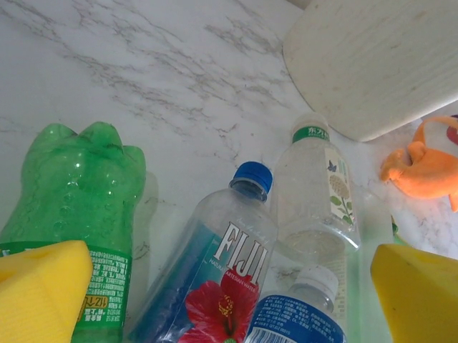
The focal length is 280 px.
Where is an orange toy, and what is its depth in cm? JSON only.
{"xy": [430, 178], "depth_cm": 40.7}
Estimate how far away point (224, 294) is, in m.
0.149
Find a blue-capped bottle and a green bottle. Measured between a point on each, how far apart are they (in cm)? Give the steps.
Blue-capped bottle: pixel (204, 300), depth ≈ 14.2 cm
Green bottle: pixel (83, 180), depth ≈ 13.6 cm
Offset across the image ≈ 8.5 cm
Depth offset = 14.2 − 13.6 = 0.6 cm
Total distance = √(offset across the image² + depth offset²) = √(8.5² + 0.6²) = 8.5 cm
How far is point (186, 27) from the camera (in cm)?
31.6
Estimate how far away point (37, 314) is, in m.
0.072
